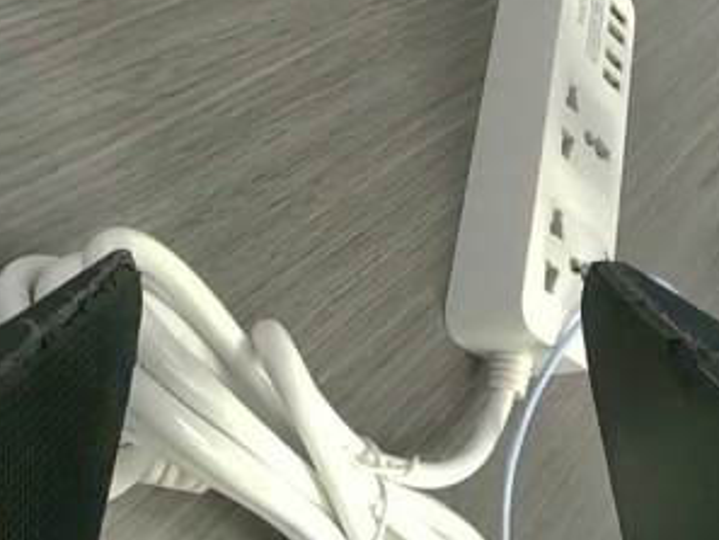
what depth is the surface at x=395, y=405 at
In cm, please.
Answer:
29 cm
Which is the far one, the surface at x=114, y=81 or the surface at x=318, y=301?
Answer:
The surface at x=318, y=301
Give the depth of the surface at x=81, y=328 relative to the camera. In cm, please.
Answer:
12 cm
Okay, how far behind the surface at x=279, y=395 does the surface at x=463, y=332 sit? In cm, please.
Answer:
10 cm
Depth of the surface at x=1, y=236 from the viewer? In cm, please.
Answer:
21 cm
